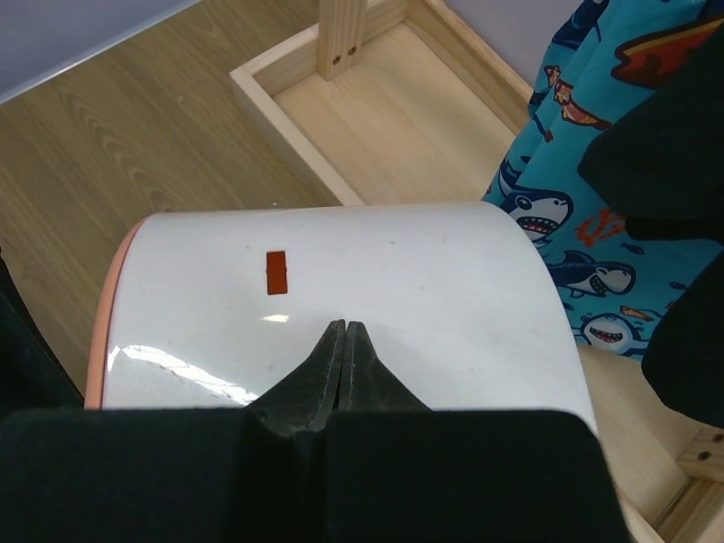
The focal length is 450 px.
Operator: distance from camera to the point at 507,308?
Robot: 0.165 meters
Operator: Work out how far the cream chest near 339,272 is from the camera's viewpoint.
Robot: 0.166 meters
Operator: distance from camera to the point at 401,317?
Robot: 0.158 meters
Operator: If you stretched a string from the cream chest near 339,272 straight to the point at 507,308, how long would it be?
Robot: 0.064 meters
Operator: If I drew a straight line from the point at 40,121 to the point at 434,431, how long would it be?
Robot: 0.541 meters
